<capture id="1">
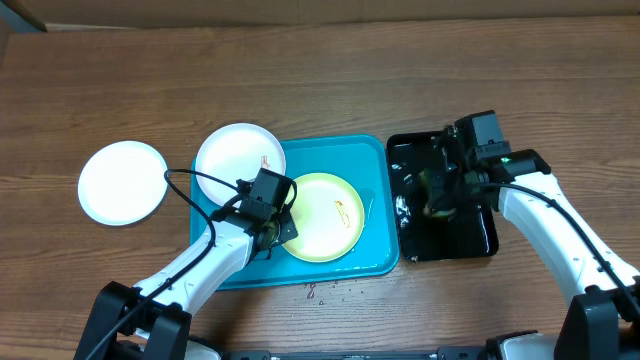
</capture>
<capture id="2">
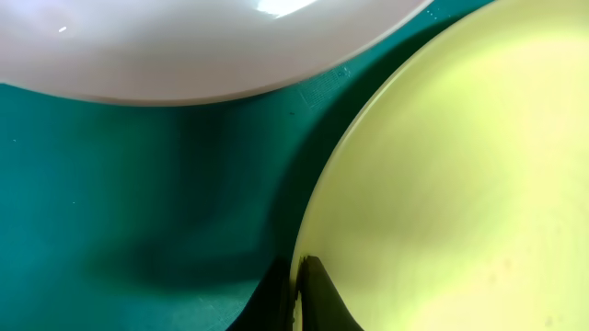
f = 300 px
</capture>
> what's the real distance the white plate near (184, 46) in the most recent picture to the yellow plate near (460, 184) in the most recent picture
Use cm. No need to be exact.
10 centimetres
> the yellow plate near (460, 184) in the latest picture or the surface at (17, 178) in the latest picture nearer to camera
the surface at (17, 178) in the latest picture
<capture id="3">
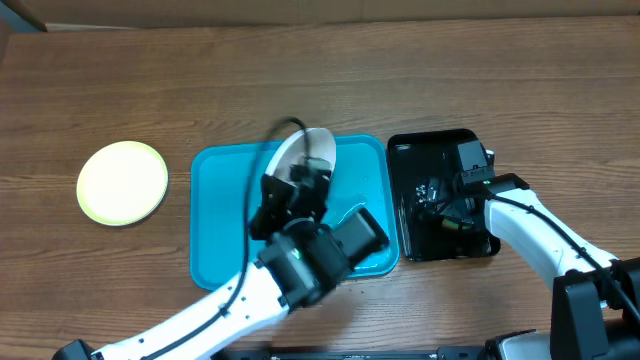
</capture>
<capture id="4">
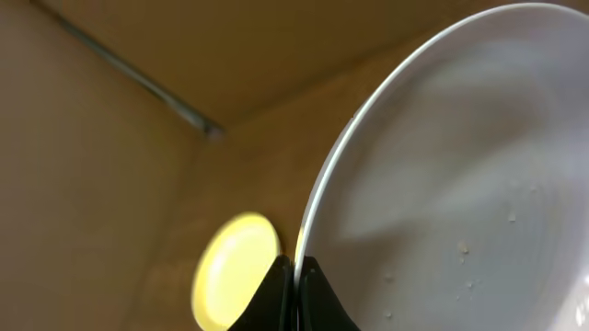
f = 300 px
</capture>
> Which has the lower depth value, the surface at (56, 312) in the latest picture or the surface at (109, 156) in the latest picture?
the surface at (56, 312) in the latest picture
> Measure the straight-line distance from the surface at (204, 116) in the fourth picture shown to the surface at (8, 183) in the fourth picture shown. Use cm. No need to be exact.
45 centimetres
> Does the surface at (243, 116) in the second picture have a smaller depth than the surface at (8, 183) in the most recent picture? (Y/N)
Y
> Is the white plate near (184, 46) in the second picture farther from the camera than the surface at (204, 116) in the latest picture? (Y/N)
N
